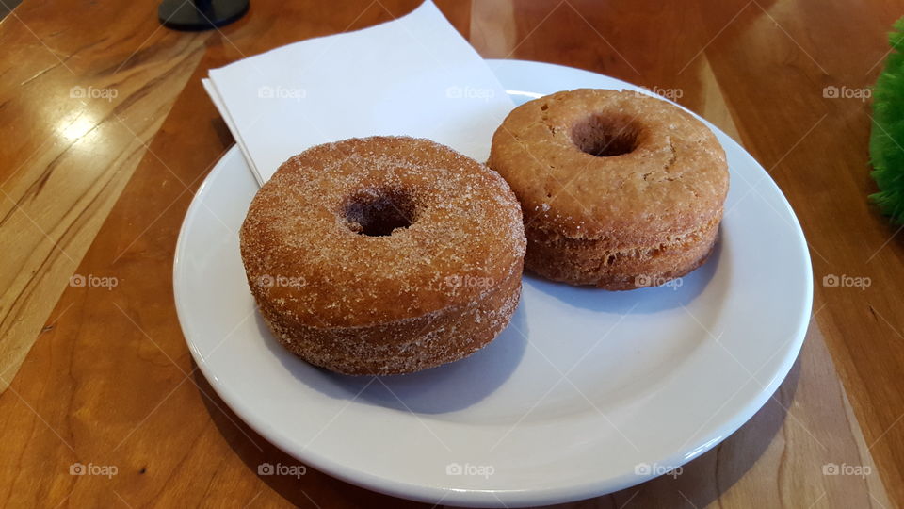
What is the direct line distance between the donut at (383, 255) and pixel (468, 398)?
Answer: Estimated: 5.4cm.
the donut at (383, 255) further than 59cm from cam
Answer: No.
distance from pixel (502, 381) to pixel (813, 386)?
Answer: Just about 10.3cm.
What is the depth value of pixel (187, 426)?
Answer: Maybe 26.2cm.
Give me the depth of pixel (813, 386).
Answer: I'd say 27.8cm.
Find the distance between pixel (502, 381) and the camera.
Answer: Its depth is about 27.3cm.
